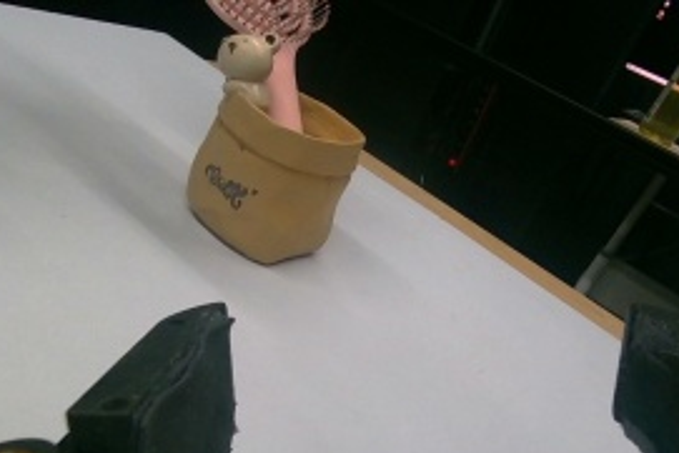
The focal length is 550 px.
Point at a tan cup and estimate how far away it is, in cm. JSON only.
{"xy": [269, 171], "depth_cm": 27.0}
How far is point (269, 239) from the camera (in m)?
0.29
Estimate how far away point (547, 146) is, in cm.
164.7
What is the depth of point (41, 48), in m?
0.43
